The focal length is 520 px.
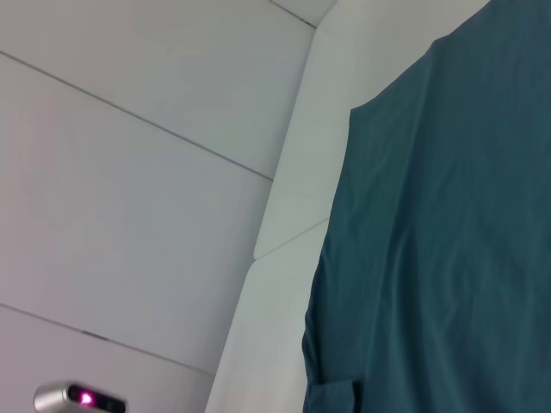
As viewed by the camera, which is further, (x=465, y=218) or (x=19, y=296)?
(x=19, y=296)

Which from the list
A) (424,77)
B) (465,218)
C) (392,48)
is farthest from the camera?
(392,48)

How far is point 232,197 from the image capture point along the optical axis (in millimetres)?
1028

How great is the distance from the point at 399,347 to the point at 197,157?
2.205 feet

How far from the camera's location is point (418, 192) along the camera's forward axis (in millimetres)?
516

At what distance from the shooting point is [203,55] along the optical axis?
1067 millimetres

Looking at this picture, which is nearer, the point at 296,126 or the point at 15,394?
the point at 15,394

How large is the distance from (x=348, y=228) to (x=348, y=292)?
0.09 metres

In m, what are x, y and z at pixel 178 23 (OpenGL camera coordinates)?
(-0.206, 0.375, -1.062)

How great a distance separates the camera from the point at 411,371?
0.42 meters

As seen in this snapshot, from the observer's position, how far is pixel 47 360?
2.792 ft

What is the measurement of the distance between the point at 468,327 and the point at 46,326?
0.71 m

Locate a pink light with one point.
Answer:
(83,399)

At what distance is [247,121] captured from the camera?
3.521ft

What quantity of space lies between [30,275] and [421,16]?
2.360 feet

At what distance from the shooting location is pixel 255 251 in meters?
0.96

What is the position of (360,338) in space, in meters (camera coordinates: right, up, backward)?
(0.078, -0.127, -0.510)

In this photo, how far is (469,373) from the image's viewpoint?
14.35 inches
